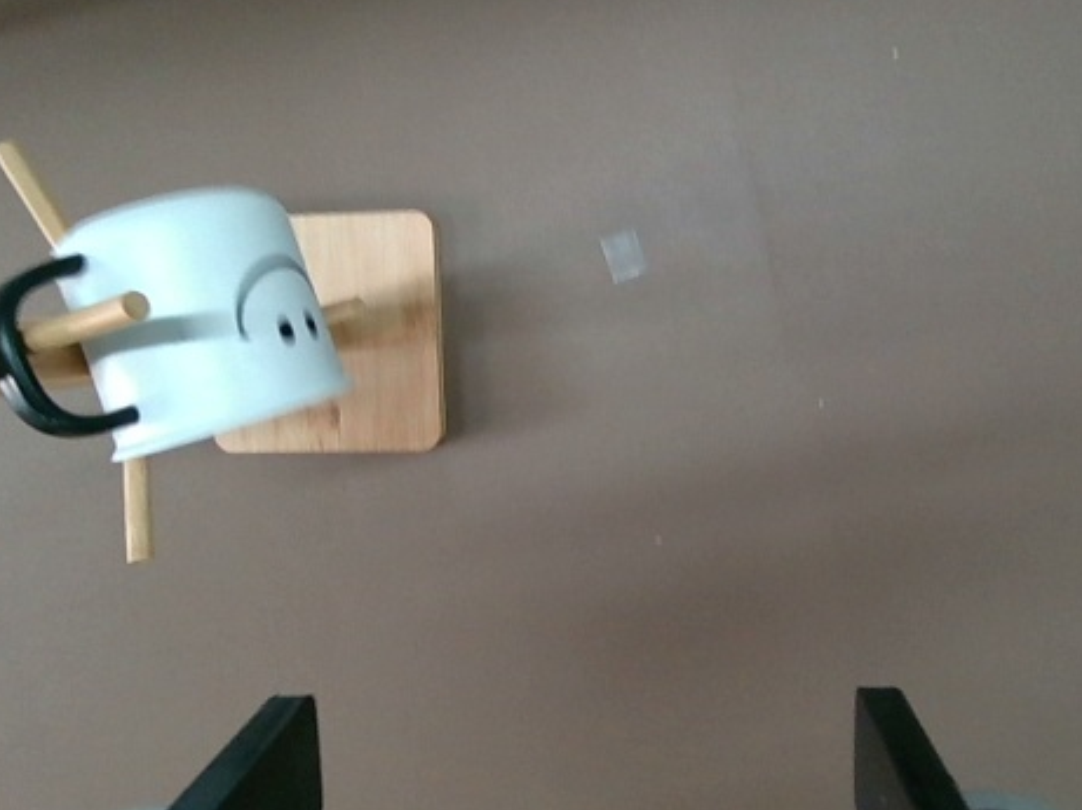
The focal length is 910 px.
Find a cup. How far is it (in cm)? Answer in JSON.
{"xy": [233, 348], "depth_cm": 32.8}
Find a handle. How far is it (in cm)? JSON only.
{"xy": [10, 360], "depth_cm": 29.8}
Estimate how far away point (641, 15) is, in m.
0.593
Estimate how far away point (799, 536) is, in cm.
60.7
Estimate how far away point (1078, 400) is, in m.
0.587
